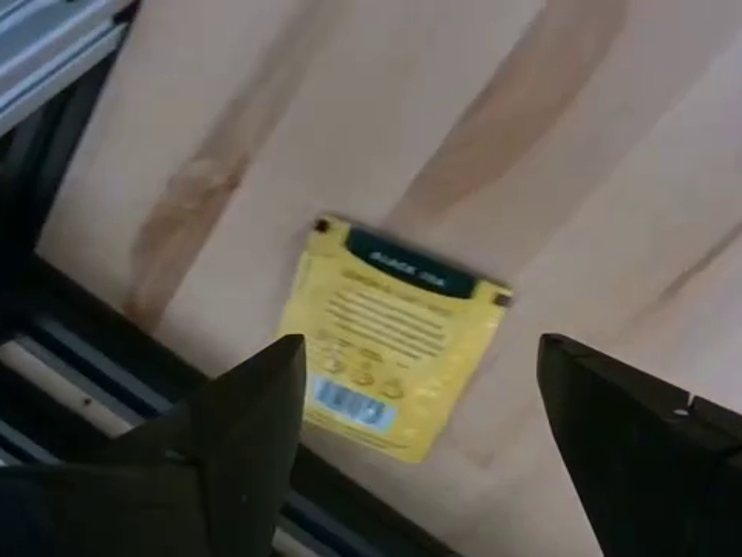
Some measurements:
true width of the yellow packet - 6.4 cm
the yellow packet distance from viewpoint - 16.1 cm
